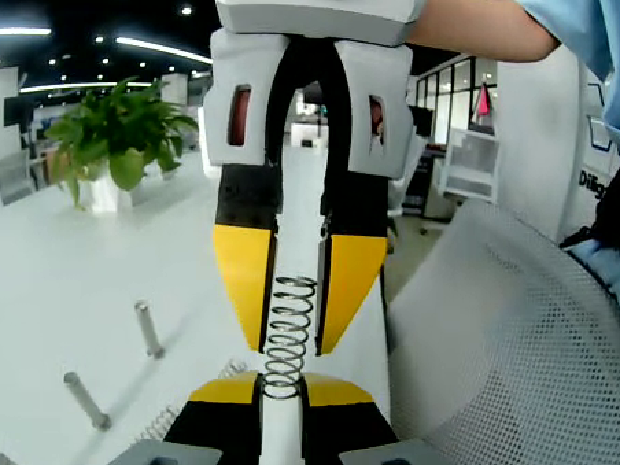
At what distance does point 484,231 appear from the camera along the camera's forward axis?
8.96 inches

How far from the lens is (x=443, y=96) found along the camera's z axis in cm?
453.2

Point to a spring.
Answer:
(291, 327)

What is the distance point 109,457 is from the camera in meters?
0.12

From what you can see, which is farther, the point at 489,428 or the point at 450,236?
the point at 450,236

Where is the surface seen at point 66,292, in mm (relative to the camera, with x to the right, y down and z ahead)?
(-313, 75, 272)

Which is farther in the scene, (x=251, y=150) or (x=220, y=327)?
(x=220, y=327)

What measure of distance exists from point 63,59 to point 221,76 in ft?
20.17

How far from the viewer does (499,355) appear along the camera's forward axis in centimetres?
16.8

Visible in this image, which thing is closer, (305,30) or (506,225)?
(305,30)

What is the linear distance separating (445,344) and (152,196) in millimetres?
701

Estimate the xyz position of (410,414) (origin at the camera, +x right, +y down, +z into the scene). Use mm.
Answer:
(89, 148, 197)

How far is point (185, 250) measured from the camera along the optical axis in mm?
412

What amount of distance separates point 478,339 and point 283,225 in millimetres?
392

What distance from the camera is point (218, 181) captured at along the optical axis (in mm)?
812

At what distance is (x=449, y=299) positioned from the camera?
0.24 m

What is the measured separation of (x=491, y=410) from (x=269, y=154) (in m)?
0.22

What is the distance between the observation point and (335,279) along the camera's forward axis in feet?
0.33
